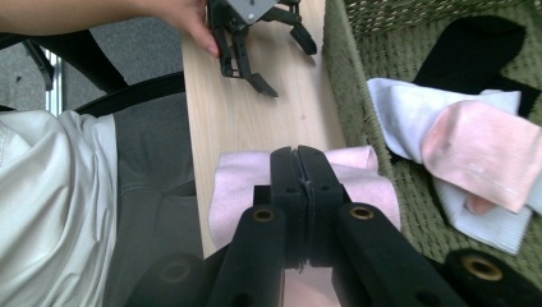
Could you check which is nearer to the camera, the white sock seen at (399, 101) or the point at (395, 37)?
The white sock seen at (399, 101)

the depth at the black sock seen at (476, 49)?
31.4 centimeters

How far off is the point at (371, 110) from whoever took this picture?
21.7 centimeters

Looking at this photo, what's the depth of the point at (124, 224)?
41.5 centimeters

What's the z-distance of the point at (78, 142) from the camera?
42.7 centimeters

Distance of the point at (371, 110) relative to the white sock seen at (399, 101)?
9.3 centimeters

